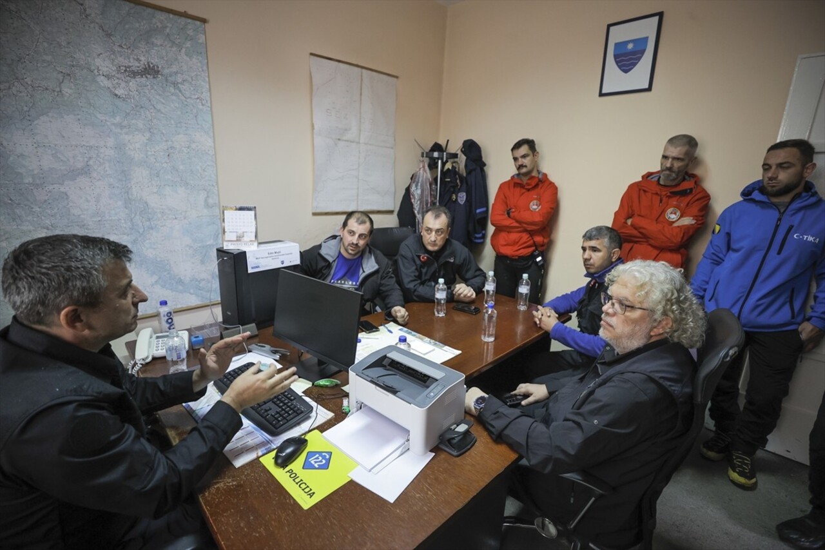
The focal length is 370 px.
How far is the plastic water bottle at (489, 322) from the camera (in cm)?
195.2
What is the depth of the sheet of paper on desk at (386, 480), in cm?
101.2
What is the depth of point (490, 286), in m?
2.408
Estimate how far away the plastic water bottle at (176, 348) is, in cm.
153.0
